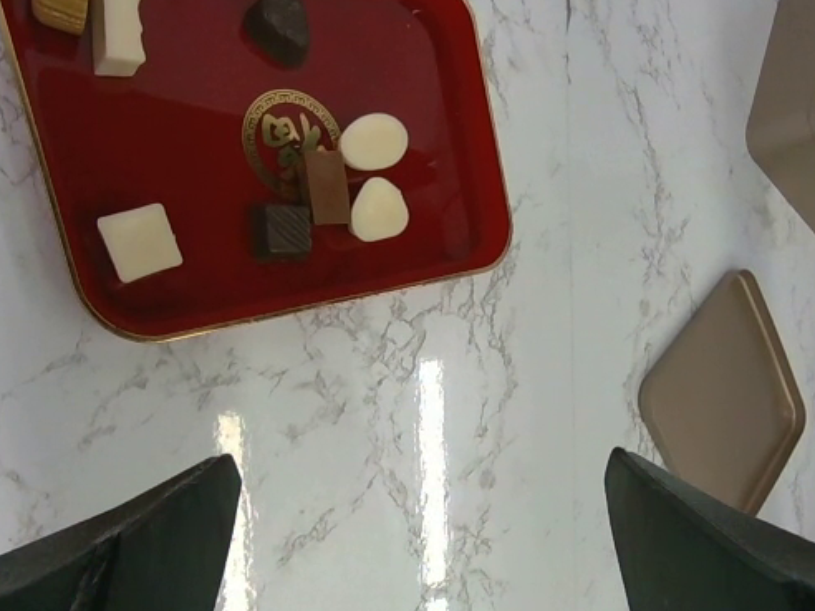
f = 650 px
Q1. With x increasing rightward, is the step dx from the red tray at (174, 134) to the image centre positive?
A1. yes

Q2. Turning the photo upside down by flipping it top to bottom, on which side would the white square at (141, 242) appear, right or left?
A2. left

Q3. Pushing the white square leftward: does that bring it nearer the image centre?
A3. no

